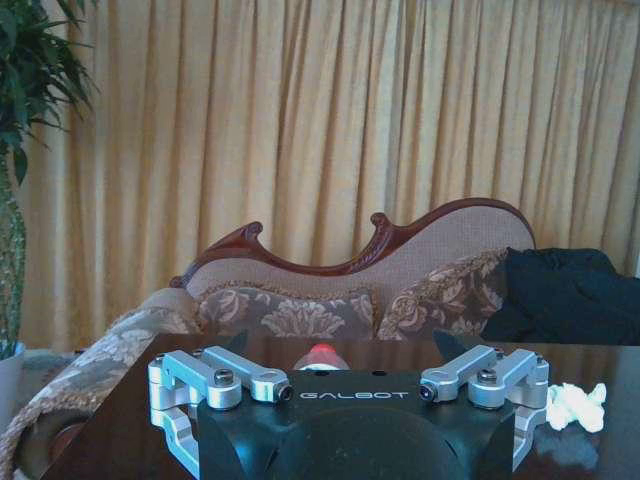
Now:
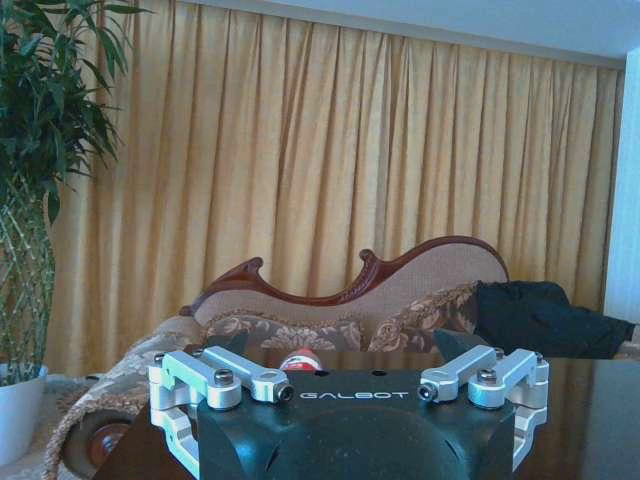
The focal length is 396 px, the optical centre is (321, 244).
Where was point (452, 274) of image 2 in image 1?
[474, 240]
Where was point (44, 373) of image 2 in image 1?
[21, 350]
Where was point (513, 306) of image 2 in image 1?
[553, 277]
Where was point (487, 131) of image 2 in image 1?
[512, 81]
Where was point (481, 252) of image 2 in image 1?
[506, 216]
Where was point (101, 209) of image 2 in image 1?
[81, 169]
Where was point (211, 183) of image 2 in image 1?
[203, 140]
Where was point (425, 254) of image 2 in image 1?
[443, 218]
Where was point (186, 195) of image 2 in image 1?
[176, 153]
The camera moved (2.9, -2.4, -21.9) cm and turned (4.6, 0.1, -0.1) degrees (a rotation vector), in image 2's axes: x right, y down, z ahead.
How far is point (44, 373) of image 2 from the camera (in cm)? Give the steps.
In image 1: (21, 350)
Lens distortion: small
With the camera's turn undone = (21, 350) rotated by (-4.6, -0.1, 0.1) degrees = (12, 385)
Parallax in x = 12 - 44 = -32 px
Pixels from centre = 12 - 321 = -309 px
Depth = (focal length * move right - pixels from centre * move ahead) / parallax = (396 * 2.9 - (-309) * (-21.9)) / (-32) = (1148.4 - 6767.1) / (-32) = -5618.7 / (-32) = 175.6 cm
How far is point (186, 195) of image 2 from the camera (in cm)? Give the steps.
In image 1: (176, 153)
Lens distortion: small
With the camera's turn undone = (176, 153) rotated by (-4.6, -0.1, 0.1) degrees = (178, 186)
Parallax in y = 186 - 195 = -9 px, too small to triangulate
Depth by eye ~ 238.4 cm
